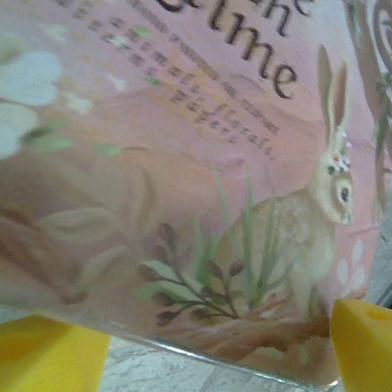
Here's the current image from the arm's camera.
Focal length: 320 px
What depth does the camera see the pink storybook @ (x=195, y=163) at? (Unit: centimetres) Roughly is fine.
The depth is 7 cm.
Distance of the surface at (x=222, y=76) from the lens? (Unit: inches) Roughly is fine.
It's about 3 in away.
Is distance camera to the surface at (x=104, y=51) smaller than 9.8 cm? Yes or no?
Yes.
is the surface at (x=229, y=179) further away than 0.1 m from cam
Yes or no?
No.
